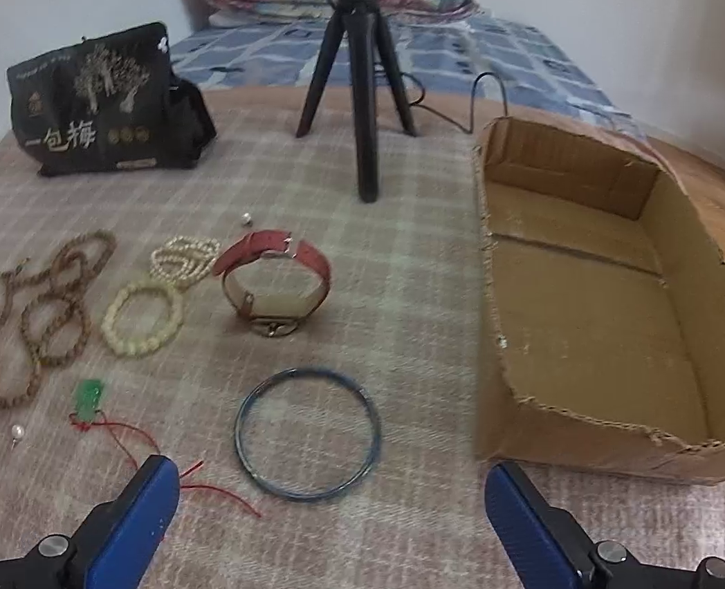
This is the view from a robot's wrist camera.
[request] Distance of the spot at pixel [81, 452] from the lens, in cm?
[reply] 17.6 cm.
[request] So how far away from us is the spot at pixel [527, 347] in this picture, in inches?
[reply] 8.8 in.
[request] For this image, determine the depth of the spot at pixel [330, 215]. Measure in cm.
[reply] 31.3 cm.
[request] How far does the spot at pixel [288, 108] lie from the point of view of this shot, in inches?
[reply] 18.0 in.
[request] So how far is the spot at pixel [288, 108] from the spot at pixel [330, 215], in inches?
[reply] 8.8 in.
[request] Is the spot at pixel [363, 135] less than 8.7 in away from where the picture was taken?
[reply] Nope.
